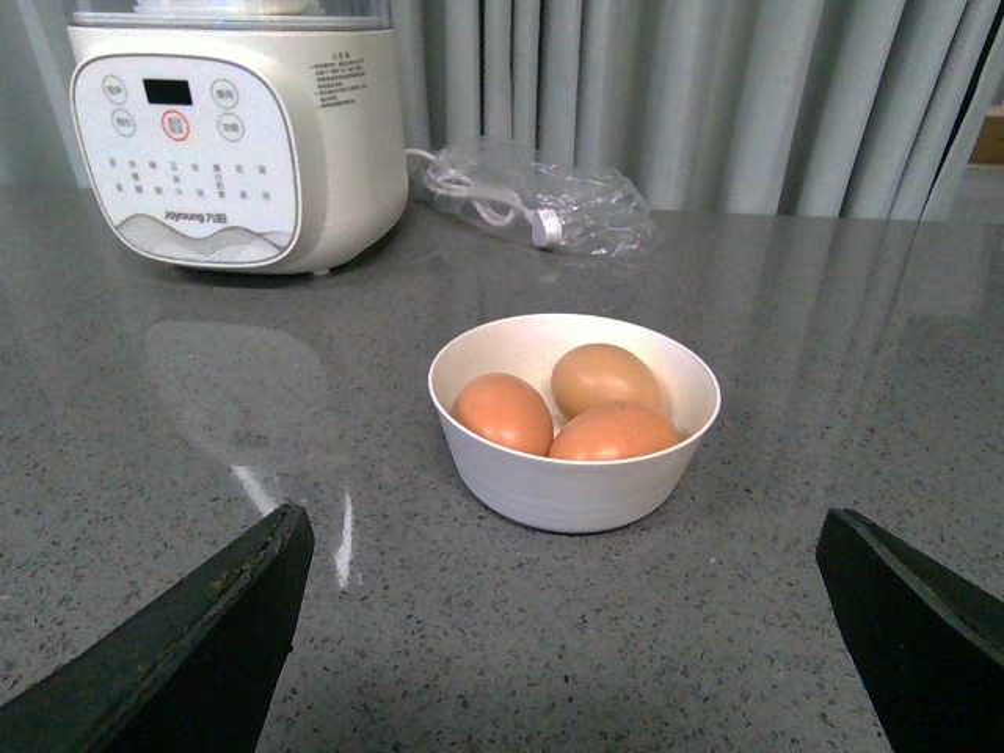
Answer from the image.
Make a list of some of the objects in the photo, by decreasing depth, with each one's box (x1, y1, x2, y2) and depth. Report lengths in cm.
- clear plastic bag: [409, 138, 657, 257], 60.6 cm
- white power cord: [406, 149, 562, 248], 60.5 cm
- white kitchen appliance: [69, 0, 408, 273], 38.9 cm
- brown egg: [551, 344, 662, 419], 28.1 cm
- brown egg: [450, 373, 554, 455], 24.8 cm
- brown egg: [549, 403, 682, 461], 23.7 cm
- white bowl: [428, 314, 722, 533], 22.8 cm

